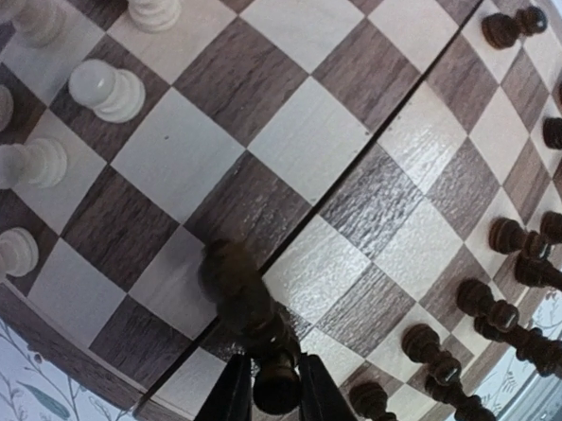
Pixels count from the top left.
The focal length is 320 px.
> Please tell me the depth of the point at [144, 389] as seen from the camera. [centimetres] No need to be exact. Just the number.
10
> Which is closest to the camera between the point at [62, 387] and the point at [95, 359]?
point at [95, 359]
> Looking at this photo, what's the depth of the board seen at [288, 142], in centimetres? No need to be exact. Just the number.
10
